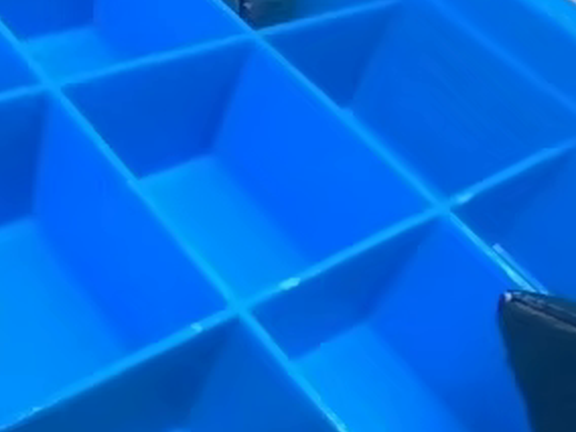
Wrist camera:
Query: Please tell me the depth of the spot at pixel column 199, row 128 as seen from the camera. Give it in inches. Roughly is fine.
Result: It's roughly 7 in from the lens.
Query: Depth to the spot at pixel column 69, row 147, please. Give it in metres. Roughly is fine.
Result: I'd estimate 0.15 m.
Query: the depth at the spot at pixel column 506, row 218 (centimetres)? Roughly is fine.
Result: I'd estimate 19 cm.
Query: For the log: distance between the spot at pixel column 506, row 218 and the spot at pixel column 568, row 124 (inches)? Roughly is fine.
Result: approx 1 in
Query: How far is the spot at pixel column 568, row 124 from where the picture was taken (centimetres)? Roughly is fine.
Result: I'd say 19 cm.
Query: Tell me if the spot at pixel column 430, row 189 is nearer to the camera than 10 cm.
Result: no
